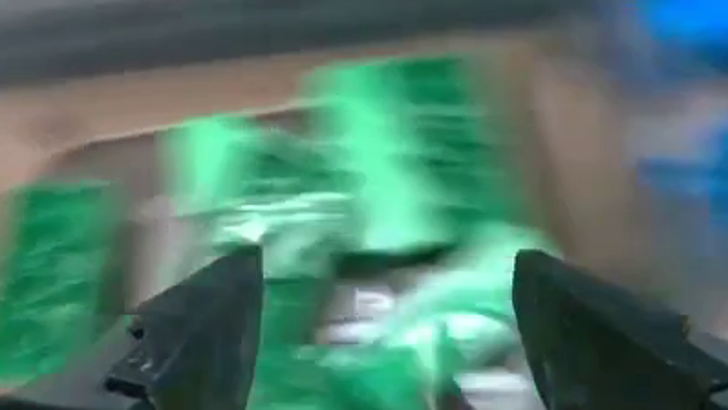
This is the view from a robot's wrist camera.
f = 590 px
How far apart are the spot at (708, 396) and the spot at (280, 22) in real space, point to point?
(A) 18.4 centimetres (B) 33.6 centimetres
(A)
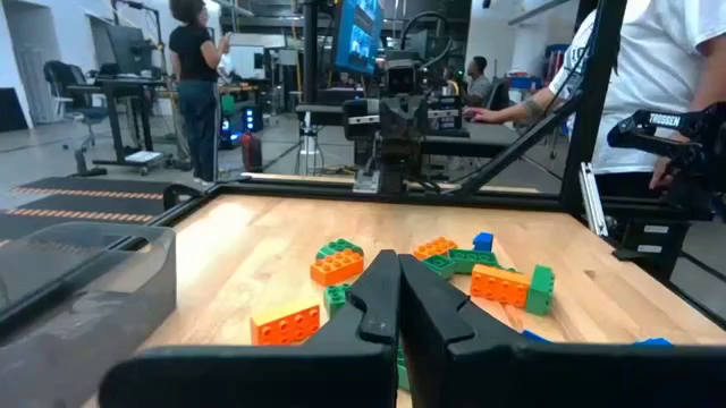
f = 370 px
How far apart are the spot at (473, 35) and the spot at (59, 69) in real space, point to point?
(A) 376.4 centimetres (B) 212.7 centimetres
(A)
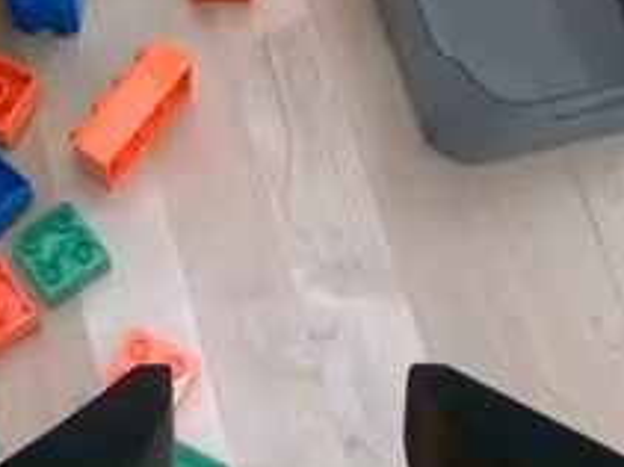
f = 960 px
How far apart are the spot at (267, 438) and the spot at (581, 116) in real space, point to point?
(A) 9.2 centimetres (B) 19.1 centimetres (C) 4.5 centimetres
(B)
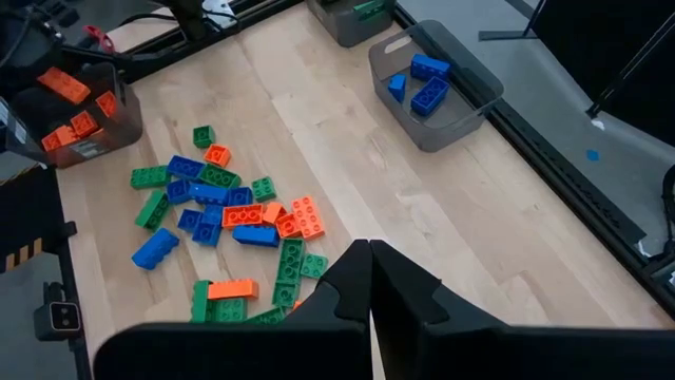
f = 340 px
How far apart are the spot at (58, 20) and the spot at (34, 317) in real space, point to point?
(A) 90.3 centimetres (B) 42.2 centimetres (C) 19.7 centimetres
(B)
